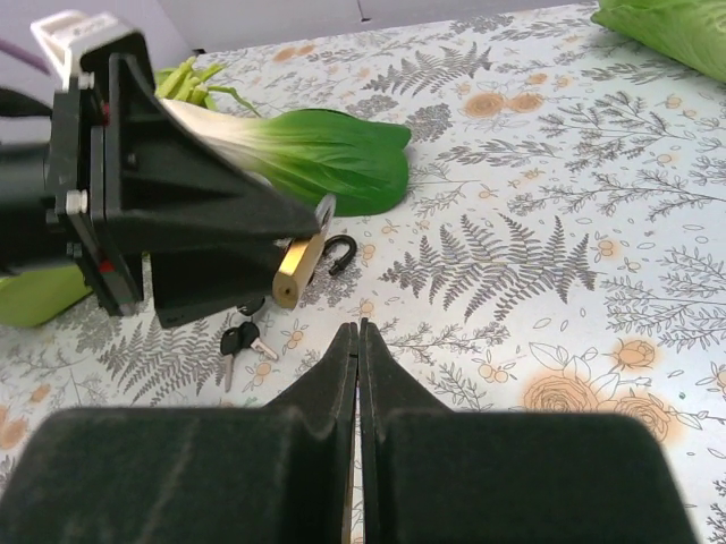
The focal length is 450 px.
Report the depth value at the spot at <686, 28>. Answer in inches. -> 13.7 inches
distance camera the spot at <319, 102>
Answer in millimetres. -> 567 millimetres
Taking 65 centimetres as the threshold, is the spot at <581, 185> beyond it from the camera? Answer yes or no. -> no
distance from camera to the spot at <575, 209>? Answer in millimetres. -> 337 millimetres
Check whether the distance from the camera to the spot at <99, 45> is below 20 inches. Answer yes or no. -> yes
